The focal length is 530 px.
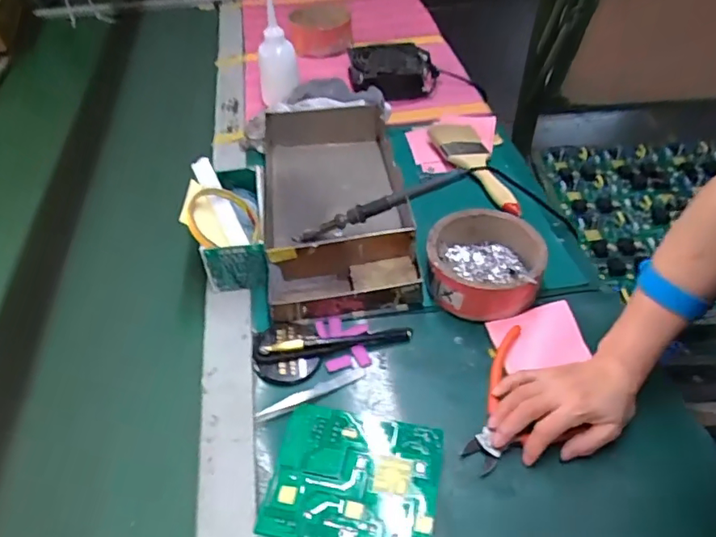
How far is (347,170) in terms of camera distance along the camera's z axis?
2.445 feet

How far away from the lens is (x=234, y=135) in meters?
0.828

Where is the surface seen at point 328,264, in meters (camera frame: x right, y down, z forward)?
(-0.032, -0.004, 0.574)

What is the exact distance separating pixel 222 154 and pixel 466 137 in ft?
1.195

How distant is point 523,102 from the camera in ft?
4.092

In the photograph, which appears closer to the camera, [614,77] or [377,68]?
[377,68]

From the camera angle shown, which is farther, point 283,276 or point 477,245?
point 477,245

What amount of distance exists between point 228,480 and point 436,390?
0.205 m

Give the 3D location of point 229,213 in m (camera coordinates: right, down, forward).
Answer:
(-0.148, -0.062, 0.609)

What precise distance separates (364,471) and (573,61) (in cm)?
96.7

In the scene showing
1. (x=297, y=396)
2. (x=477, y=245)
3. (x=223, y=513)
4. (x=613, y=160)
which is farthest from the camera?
(x=613, y=160)

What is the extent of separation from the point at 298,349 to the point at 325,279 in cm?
9.4

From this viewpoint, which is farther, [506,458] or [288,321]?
[288,321]

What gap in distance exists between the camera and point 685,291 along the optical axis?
440 mm

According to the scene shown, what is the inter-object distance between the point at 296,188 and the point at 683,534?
54.1 cm

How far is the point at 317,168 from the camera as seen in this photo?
2.461 ft

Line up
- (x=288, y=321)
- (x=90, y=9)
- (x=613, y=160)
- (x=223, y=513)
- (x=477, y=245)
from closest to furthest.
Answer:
(x=223, y=513) < (x=288, y=321) < (x=477, y=245) < (x=90, y=9) < (x=613, y=160)

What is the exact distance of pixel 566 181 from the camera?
1.184 meters

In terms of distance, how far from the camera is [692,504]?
1.388 feet

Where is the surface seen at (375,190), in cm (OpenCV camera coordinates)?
(2.3, -10.3, 70.1)

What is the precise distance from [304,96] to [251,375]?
444 millimetres

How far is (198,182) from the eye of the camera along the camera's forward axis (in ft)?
2.010

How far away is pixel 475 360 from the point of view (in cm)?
52.9
